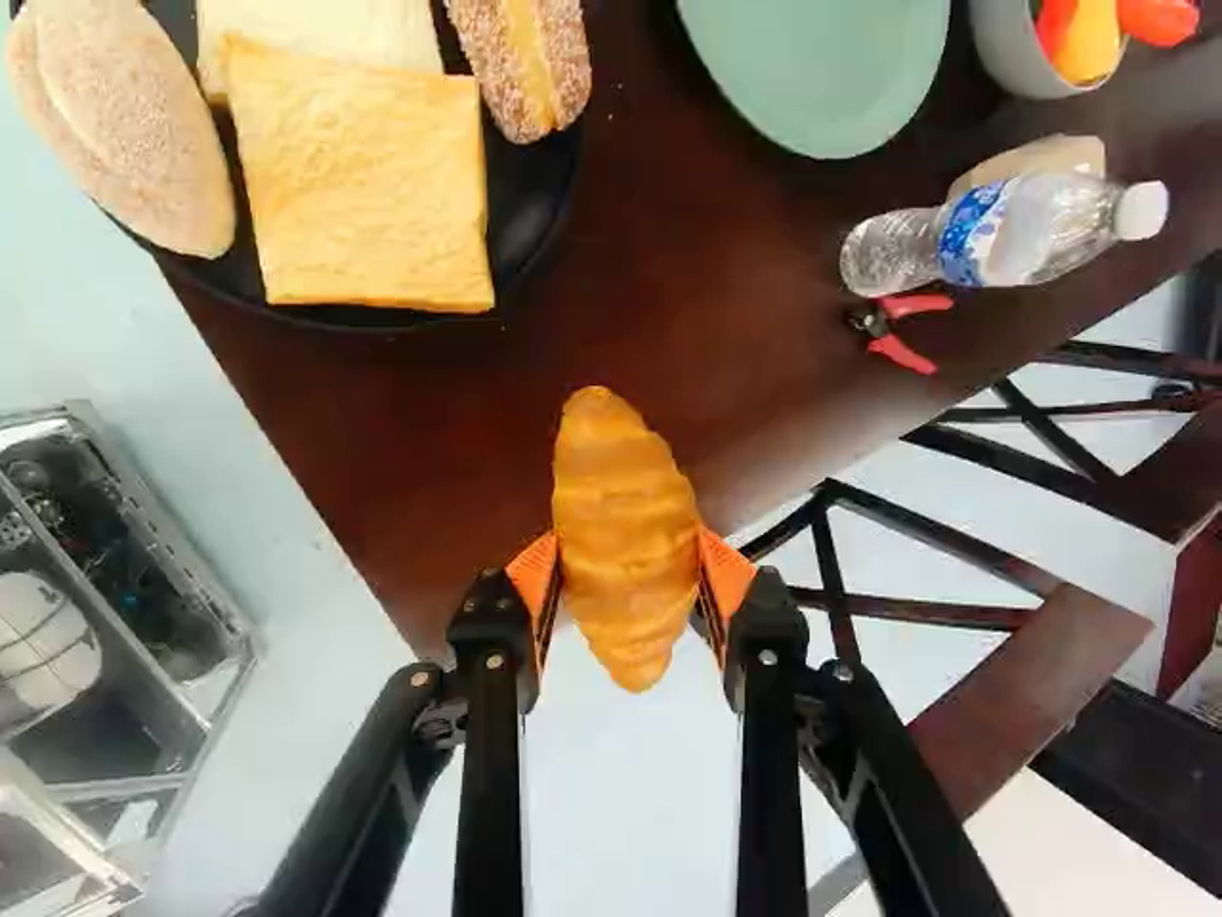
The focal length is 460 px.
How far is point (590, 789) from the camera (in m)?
1.322
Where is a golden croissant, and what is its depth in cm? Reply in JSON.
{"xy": [625, 516], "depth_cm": 17.2}
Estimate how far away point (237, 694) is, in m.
0.787
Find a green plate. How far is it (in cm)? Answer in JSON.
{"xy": [829, 75], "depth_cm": 32.7}
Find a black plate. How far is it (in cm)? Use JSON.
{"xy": [527, 176], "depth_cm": 26.8}
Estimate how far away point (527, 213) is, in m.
0.271
